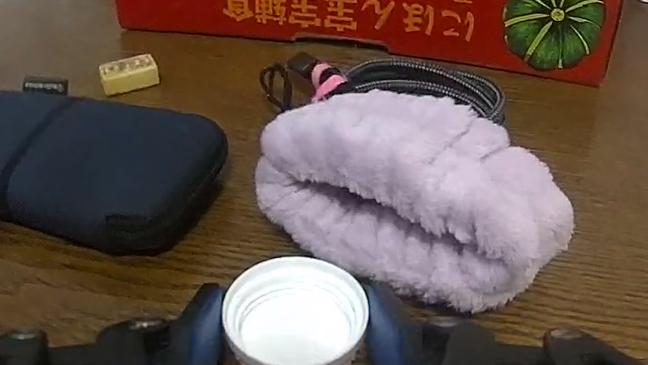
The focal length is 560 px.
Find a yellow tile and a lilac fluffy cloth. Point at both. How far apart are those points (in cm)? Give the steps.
Yellow tile: pixel (129, 76), depth ≈ 29.2 cm
Lilac fluffy cloth: pixel (407, 201), depth ≈ 15.7 cm
Gap in the image plane ≈ 13.5 cm
Depth gap = 29.2 − 15.7 = 13.5 cm
Total distance = √(gap in the image plane² + depth gap²) = √(13.5² + 13.5²) = 19.1 cm
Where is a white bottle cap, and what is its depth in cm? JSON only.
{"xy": [294, 319], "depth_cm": 12.9}
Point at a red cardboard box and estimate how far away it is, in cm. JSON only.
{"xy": [370, 12], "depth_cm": 31.3}
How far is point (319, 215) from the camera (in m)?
0.176
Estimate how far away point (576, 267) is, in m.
0.183
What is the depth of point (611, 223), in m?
0.201
